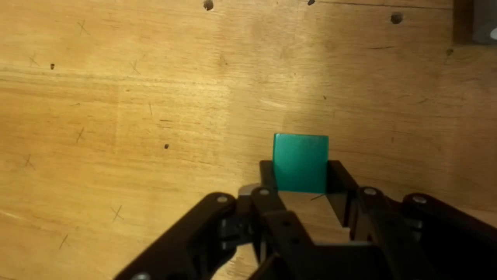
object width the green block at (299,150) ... 0.031m.
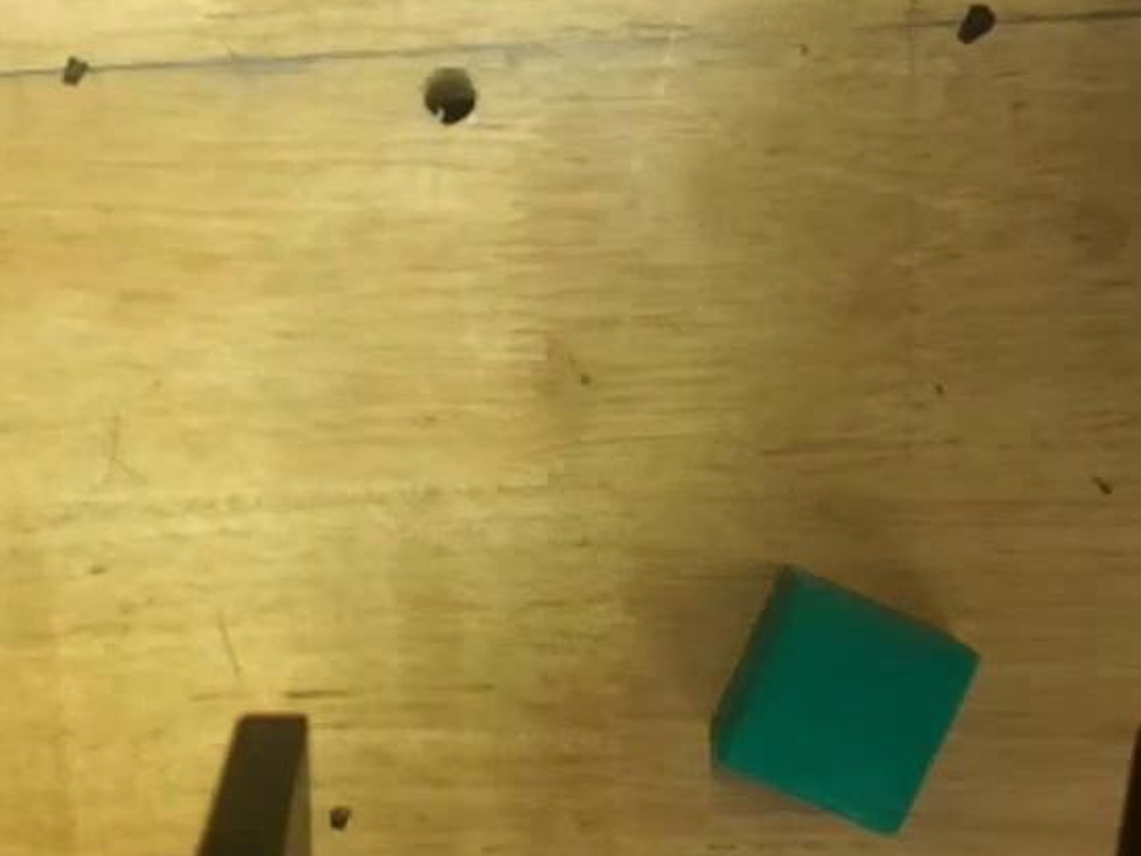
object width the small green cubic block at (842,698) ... 0.035m.
